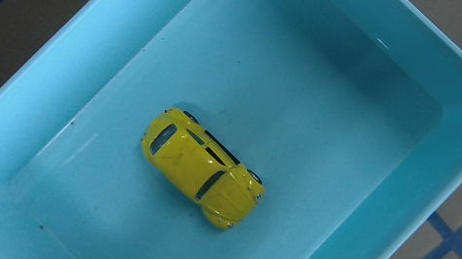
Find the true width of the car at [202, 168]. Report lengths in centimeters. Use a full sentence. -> The physical width of the car at [202, 168] comes out to 4.7 cm.
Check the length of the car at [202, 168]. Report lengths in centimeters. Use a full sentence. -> At full length, the car at [202, 168] measures close to 10.6 cm.
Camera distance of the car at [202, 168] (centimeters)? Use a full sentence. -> Relative to the camera, the car at [202, 168] sits at a depth of 33.9 cm.
